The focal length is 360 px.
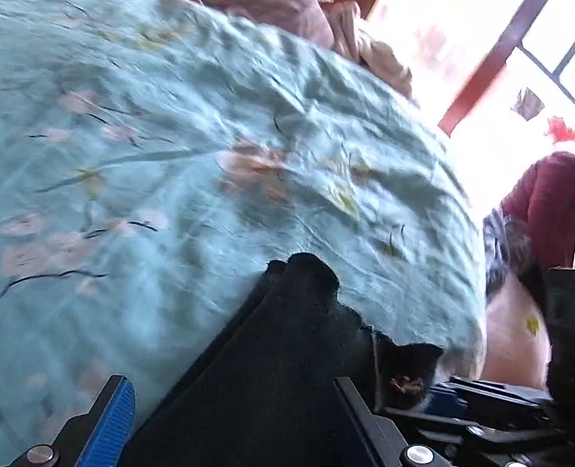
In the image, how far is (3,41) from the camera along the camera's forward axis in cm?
25.0

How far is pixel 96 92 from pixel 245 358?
23.4 cm

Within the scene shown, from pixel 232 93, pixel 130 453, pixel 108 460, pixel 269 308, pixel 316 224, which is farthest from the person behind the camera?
pixel 232 93

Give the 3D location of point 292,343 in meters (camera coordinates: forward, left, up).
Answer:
(0.166, -0.003, -0.052)

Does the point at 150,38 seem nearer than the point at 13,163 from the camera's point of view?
No

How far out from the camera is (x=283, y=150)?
0.281 meters

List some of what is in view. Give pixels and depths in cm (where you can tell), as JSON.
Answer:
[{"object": "black pants", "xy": [237, 451], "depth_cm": 13.0}, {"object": "bright window", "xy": [550, 9]}]

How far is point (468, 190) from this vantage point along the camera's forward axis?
14.50 inches

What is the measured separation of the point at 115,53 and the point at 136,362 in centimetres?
28.4

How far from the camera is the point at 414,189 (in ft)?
1.028

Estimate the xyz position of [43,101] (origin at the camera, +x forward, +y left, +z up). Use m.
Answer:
(0.223, 0.182, 0.112)

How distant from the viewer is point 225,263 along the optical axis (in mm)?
203

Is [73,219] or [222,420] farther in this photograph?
[73,219]

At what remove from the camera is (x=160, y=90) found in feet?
0.902

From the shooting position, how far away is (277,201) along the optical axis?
0.800 feet

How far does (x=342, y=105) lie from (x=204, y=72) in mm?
146

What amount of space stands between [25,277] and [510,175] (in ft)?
7.814

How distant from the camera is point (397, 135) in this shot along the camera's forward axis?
0.360 m
